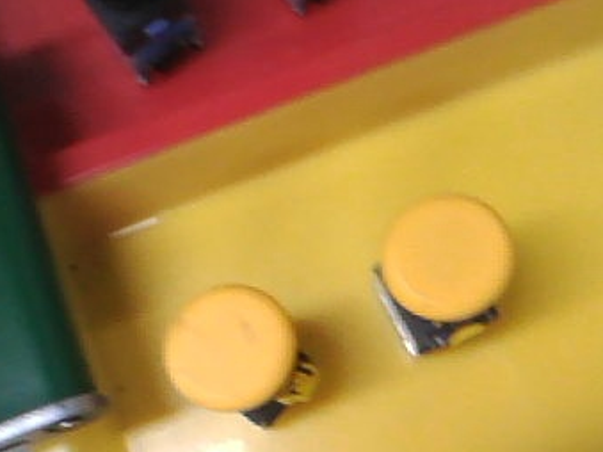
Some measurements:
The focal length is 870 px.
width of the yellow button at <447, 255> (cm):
3.7
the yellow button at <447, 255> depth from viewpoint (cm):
25.2
